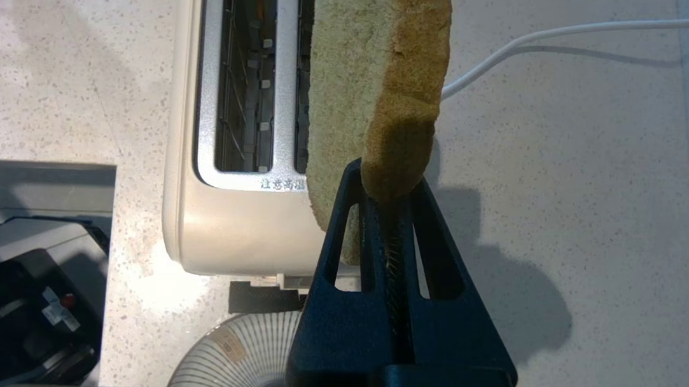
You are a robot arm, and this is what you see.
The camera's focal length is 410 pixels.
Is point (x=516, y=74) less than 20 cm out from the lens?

No.

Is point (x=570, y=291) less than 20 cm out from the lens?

No.

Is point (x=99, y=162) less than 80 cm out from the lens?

Yes.

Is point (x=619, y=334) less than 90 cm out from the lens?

Yes.

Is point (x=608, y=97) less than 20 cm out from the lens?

No.

